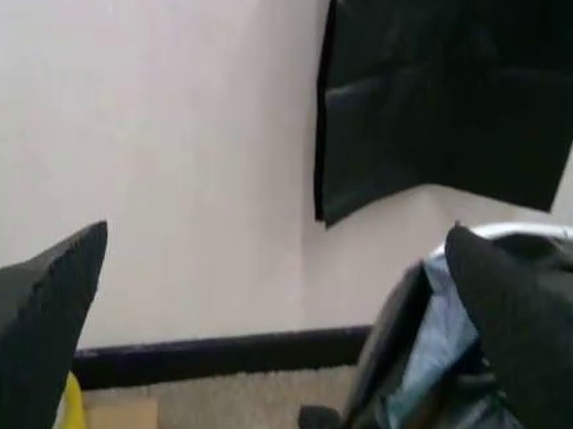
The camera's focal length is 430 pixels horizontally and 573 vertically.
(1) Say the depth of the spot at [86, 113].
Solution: 44.7cm.
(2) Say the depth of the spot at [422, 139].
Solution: 51.7cm.
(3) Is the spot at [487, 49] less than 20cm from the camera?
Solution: No.
